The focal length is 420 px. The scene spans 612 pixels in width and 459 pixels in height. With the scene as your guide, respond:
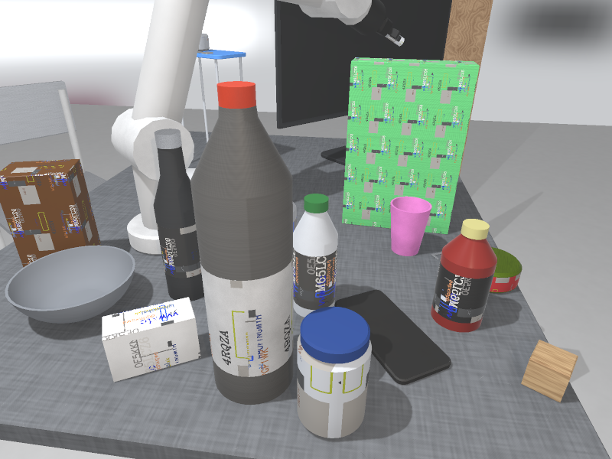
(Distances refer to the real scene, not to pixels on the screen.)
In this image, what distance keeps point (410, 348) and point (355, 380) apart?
0.155 m

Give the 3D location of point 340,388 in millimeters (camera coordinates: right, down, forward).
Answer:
(30, 138, 366)

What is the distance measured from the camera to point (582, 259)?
2158 mm

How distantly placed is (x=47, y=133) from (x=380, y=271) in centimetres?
167.1

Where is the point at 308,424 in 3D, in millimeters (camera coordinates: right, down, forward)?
(3, 185, 400)

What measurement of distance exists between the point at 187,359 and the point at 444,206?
1.648 ft

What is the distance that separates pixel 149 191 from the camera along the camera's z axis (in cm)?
67.0

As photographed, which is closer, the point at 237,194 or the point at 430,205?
the point at 237,194

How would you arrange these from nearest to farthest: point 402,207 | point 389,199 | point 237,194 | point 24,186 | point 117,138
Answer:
point 237,194
point 24,186
point 117,138
point 402,207
point 389,199

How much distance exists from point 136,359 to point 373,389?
260 mm

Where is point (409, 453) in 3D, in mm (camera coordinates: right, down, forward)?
(96, 208, 390)

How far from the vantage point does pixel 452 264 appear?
0.506 meters

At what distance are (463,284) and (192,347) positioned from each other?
32.7 cm

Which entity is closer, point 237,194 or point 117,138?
point 237,194

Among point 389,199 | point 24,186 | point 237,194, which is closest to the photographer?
point 237,194

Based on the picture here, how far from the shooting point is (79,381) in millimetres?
461

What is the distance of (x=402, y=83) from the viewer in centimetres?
67.2

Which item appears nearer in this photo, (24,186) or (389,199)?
(24,186)

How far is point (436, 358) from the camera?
19.13 inches

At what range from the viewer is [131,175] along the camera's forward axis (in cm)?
102.5

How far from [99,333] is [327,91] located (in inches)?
28.42

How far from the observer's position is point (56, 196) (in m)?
0.586

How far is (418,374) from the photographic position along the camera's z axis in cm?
46.4
